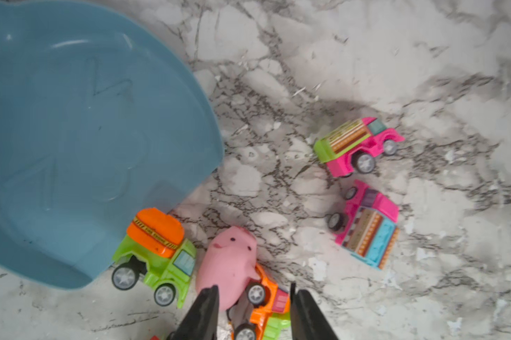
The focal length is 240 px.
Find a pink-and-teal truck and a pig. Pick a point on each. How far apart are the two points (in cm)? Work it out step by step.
Pink-and-teal truck: pixel (348, 149), depth ≈ 15.4 cm
Pig: pixel (226, 270), depth ≈ 13.7 cm
Difference across the image ≈ 10.3 cm
Depth difference = 15.4 - 13.7 = 1.7 cm
Total distance = sqrt(difference across the image^2 + depth difference^2) = sqrt(10.3^2 + 1.7^2) = 10.4 cm
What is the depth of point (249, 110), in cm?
17.1
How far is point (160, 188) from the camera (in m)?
0.155
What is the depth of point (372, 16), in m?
0.193
